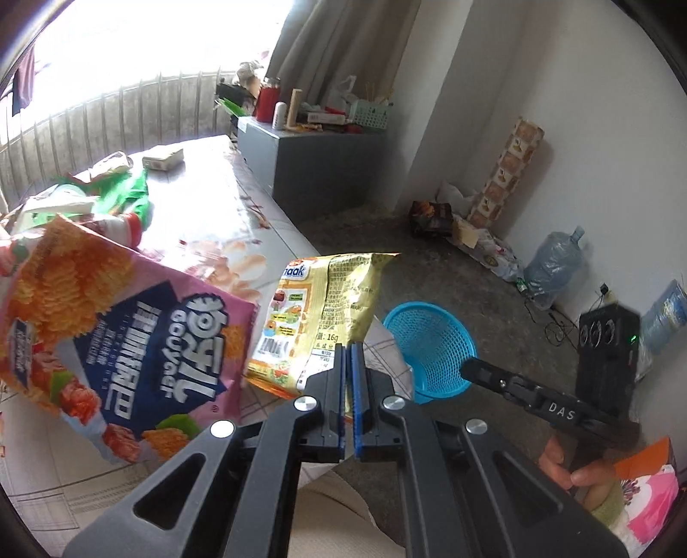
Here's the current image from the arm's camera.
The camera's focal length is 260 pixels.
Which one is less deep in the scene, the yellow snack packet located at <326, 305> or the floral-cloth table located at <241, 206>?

The yellow snack packet.

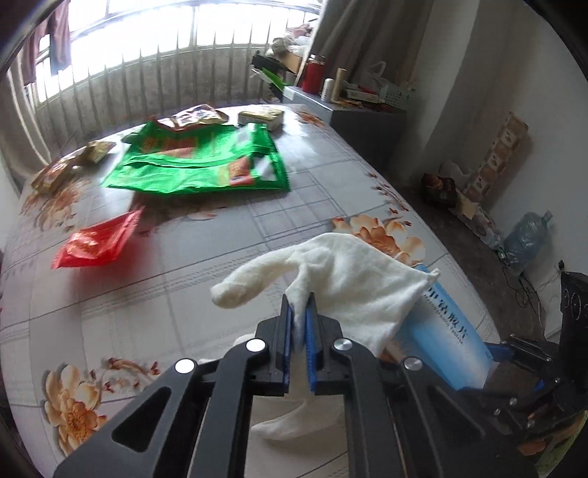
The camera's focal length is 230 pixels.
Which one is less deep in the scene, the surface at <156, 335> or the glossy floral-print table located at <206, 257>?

The surface at <156, 335>.

